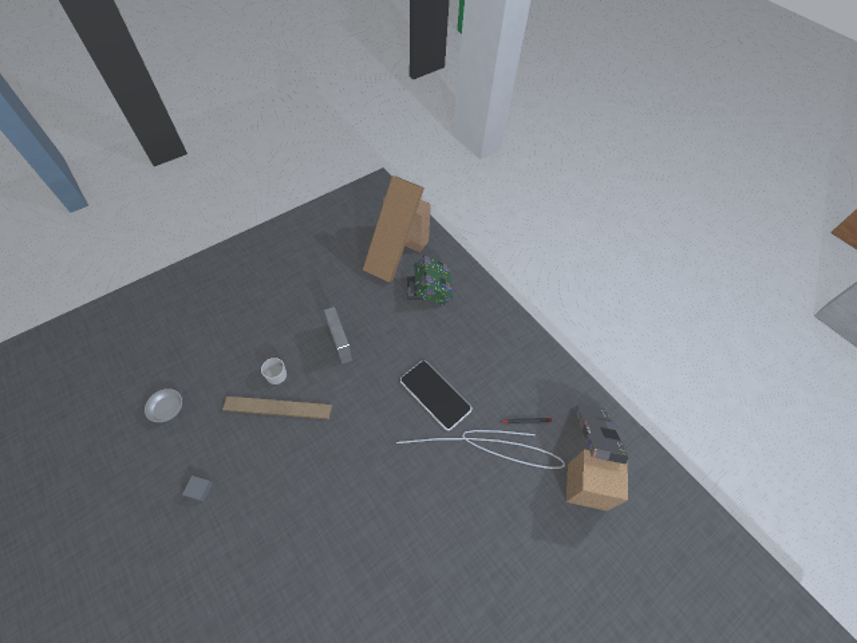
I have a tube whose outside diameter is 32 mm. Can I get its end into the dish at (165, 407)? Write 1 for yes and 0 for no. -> 1
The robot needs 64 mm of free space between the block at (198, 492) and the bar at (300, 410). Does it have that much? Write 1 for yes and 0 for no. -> 1
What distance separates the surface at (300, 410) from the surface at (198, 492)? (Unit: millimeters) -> 217 mm
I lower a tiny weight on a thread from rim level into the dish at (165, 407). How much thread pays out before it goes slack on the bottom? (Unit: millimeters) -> 14 mm
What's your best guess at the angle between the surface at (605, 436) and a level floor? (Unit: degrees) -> 41 degrees
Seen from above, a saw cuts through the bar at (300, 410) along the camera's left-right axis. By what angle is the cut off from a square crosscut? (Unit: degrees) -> 89 degrees
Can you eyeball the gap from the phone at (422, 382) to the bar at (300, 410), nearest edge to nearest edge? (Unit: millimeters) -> 143 mm
